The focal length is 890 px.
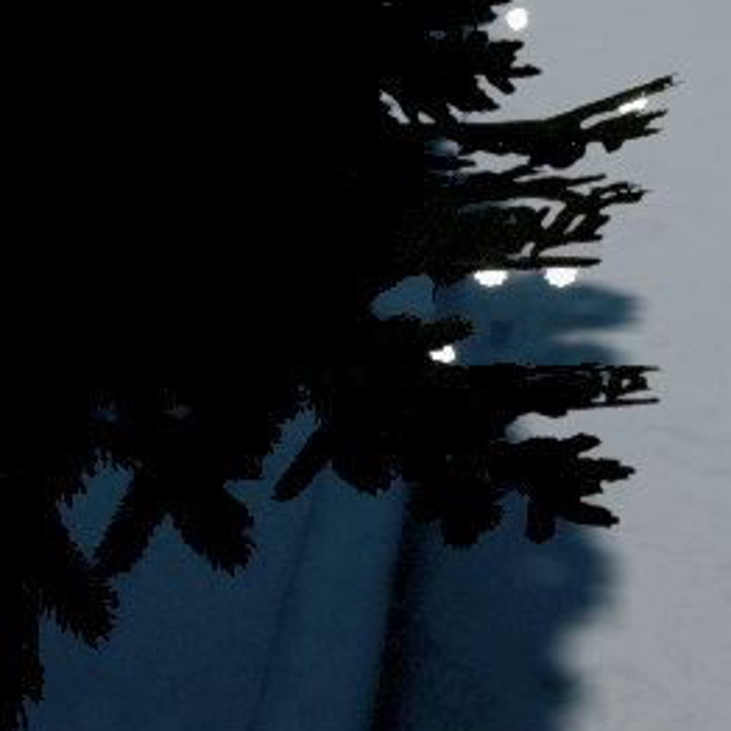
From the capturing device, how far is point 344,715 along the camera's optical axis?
2.74 meters

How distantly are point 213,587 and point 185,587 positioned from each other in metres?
0.11

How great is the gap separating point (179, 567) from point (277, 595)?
413 millimetres

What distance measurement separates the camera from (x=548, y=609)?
3383 millimetres

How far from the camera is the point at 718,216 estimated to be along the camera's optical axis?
251 inches

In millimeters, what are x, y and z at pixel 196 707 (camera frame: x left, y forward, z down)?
(566, 2798, 1141)

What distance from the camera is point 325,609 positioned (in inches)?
123

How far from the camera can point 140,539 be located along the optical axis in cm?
208

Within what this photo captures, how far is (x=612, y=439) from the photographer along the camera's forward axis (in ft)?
14.1

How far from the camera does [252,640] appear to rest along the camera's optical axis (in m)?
3.05

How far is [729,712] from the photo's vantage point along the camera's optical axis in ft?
9.85

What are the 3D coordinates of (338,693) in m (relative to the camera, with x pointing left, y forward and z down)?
(0.10, 2.82, 1.08)

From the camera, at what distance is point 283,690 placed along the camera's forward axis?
9.26ft

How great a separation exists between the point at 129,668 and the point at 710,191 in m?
5.39

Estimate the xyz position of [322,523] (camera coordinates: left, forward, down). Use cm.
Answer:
(19, 352, 65)
